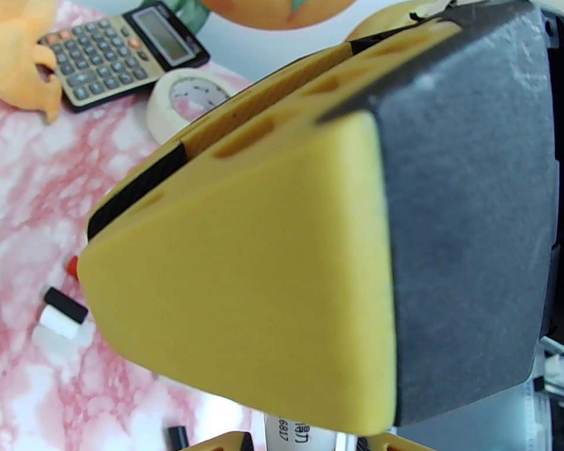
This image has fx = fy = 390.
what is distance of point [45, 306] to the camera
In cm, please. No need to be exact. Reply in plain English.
Point [45, 306] sits 26 cm from the camera.
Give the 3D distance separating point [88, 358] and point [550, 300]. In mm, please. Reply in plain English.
The segment joining point [88, 358] and point [550, 300] has a length of 298 mm.
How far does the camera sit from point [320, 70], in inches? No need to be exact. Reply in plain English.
In this image, the depth of point [320, 70] is roughly 3 in.
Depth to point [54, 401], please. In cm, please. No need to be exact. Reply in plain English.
Along the camera's viewing axis, point [54, 401] is 23 cm out.
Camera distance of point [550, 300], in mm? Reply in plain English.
In this image, the depth of point [550, 300] is roughly 60 mm.
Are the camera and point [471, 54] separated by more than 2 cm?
Yes
